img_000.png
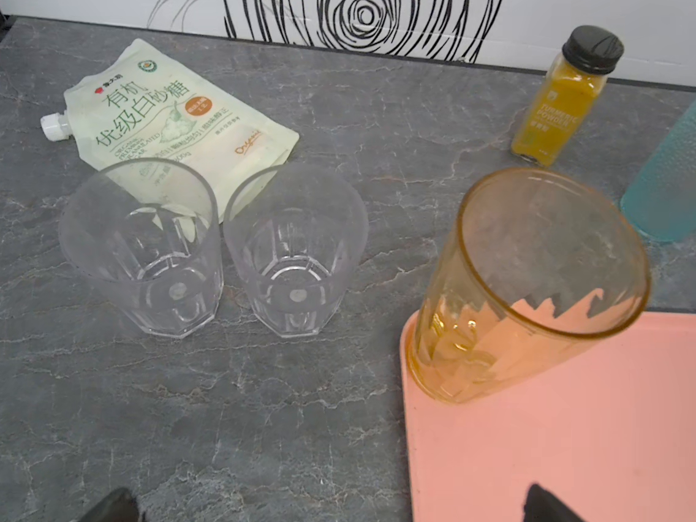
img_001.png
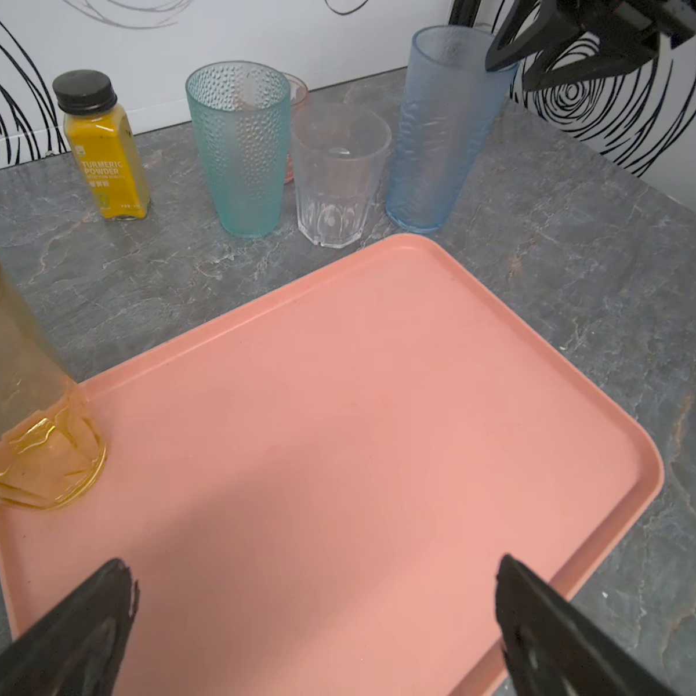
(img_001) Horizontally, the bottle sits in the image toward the left.
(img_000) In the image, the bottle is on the right.
